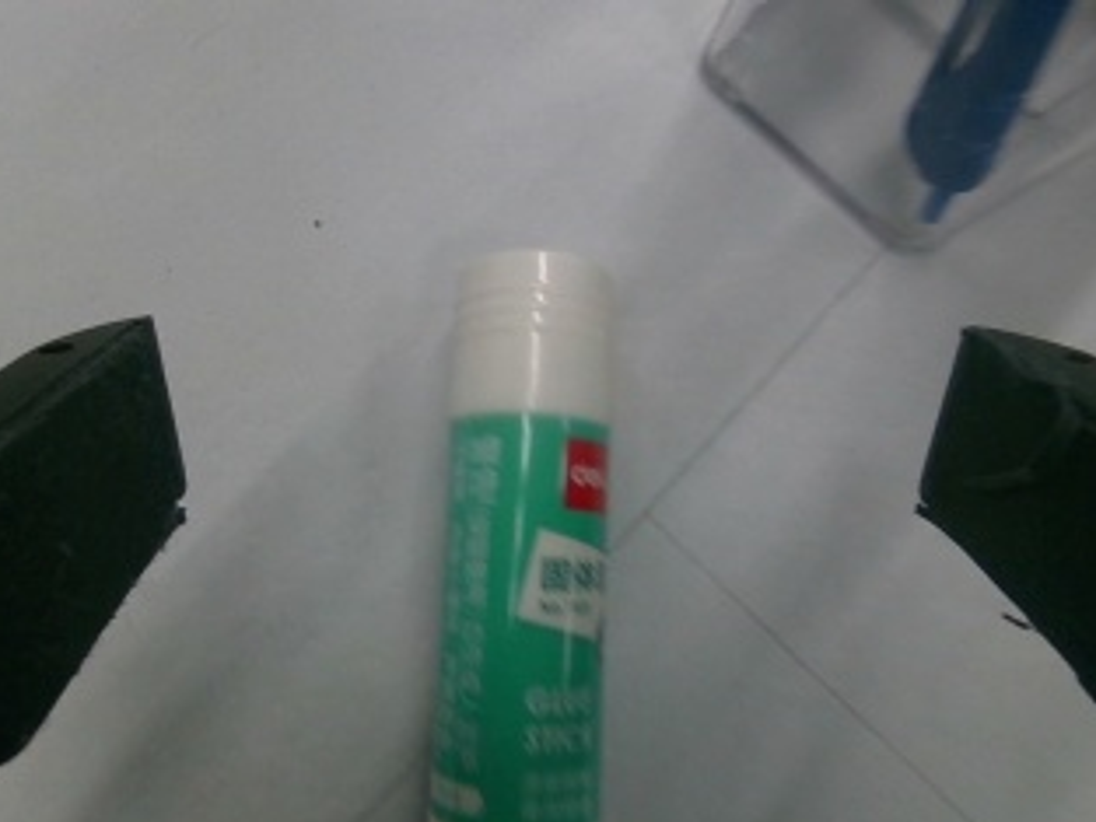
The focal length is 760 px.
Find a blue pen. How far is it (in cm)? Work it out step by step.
Position in the image: (982, 89)
Endpoints: (928, 77), (1013, 119)
Apparent size = √((1013 - 928)² + (119 - 77)²) = 95 px
Real size ≈ 1.4 cm
Distance = focal length × real size / apparent size = 760 × 1.4 / 95 = 11.2 cm
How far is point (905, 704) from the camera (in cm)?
12.9
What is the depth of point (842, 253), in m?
0.144
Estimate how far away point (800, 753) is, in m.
0.126
